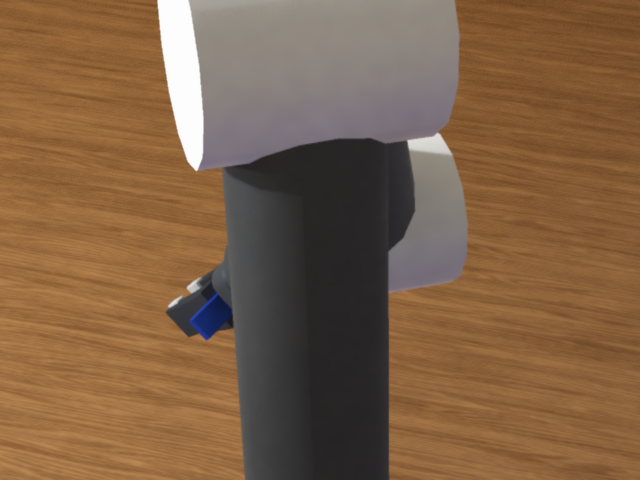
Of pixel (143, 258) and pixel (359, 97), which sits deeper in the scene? pixel (143, 258)
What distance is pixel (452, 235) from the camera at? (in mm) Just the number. 581
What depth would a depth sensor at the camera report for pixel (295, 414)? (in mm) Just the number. 456
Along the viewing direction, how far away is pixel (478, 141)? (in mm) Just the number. 2391
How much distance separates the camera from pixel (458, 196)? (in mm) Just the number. 579
